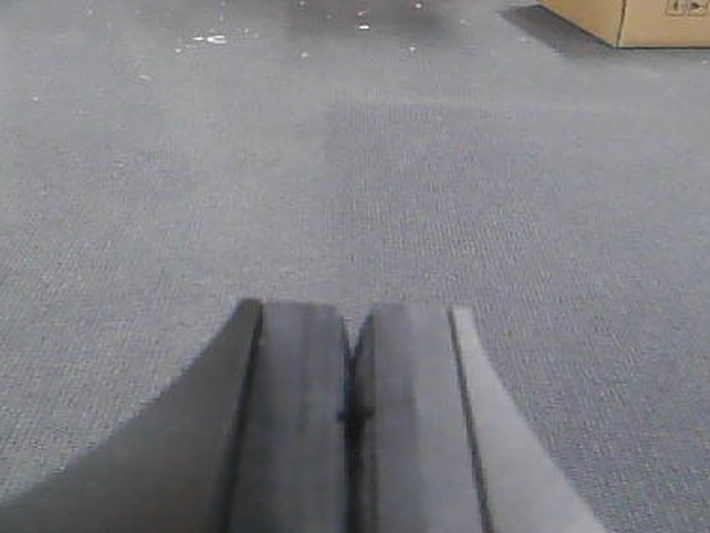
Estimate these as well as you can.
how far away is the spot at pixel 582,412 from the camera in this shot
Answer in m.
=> roughly 0.336 m
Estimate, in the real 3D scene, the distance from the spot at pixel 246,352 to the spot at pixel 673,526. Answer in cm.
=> roughly 22.4 cm
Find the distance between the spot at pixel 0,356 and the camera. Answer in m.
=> roughly 0.339 m
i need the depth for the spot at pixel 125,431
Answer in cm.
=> roughly 9.1 cm
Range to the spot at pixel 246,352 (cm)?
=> roughly 10.6 cm
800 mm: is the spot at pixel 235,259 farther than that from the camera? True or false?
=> false
